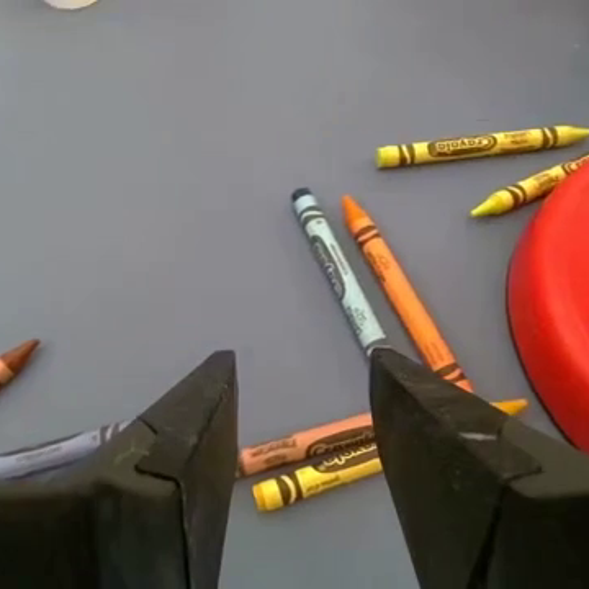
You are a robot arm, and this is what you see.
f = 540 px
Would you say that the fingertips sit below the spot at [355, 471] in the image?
no
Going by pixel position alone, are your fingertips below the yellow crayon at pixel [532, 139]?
yes
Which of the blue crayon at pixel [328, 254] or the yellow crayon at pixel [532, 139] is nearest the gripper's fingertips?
the blue crayon
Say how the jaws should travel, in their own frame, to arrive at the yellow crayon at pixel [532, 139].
right: 10.5 cm; up: 3.9 cm; forward: 13.4 cm
